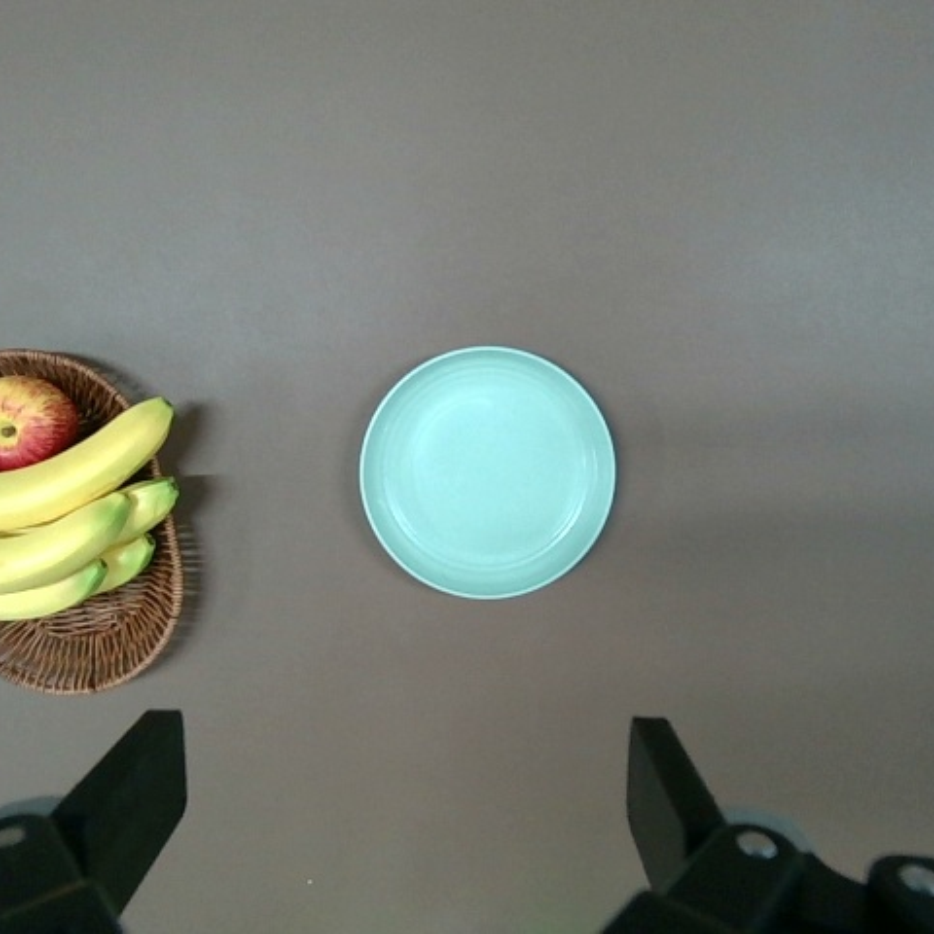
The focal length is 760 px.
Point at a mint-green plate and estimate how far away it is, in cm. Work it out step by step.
Location: (485, 466)
Opposite edges: (360, 472), (613, 472)
Size in the image = 613 - 360 = 253 px
Physical size ~ 19.7 cm
Distance from the camera = focal length * physical size / size in the image = 760 * 19.7 / 253 = 59.2 cm
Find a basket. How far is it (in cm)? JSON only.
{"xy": [96, 643], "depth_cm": 62.6}
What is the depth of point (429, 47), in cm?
56.2
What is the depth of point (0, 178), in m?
0.580
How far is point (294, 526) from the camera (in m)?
0.620
